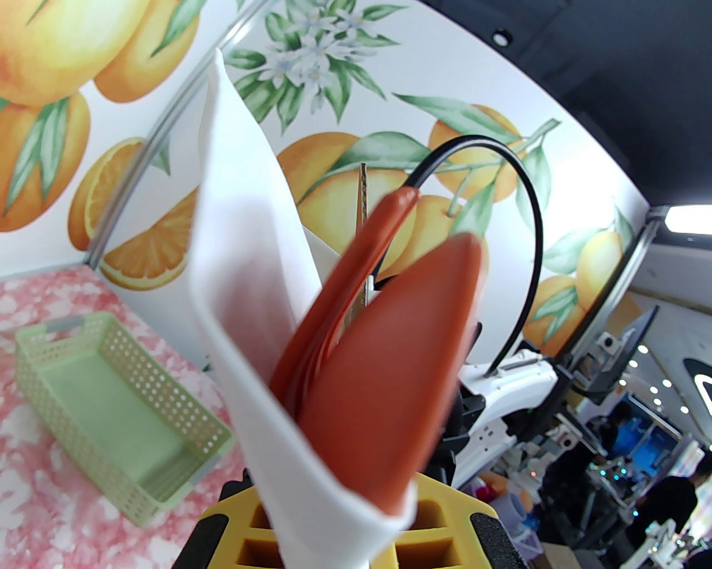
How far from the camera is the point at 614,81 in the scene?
205.7cm

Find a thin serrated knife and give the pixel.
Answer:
[361,188]

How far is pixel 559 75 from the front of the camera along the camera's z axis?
254.3 centimetres

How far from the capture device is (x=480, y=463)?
1.409ft

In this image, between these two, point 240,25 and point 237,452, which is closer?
point 237,452

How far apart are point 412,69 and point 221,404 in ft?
2.52

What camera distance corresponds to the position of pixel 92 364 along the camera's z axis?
489mm

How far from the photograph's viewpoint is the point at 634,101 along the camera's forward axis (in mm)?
2036

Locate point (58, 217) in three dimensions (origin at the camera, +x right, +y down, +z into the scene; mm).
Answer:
(-569, -135, 557)

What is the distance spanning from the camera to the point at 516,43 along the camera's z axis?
261.3 cm

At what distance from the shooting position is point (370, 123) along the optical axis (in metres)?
0.69

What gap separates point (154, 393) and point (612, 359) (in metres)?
0.89

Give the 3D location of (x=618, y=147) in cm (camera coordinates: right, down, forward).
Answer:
(256.1, -130.1, 259.8)

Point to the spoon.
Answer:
(399, 361)

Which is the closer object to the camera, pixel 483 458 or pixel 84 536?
pixel 84 536

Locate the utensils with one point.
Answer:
(357, 288)

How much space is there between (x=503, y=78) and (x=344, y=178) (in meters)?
0.41

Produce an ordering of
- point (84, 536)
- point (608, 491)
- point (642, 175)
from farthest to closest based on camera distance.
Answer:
point (642, 175) → point (608, 491) → point (84, 536)

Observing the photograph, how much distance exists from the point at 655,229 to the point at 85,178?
1.26 metres

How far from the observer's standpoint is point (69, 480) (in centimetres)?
29.6
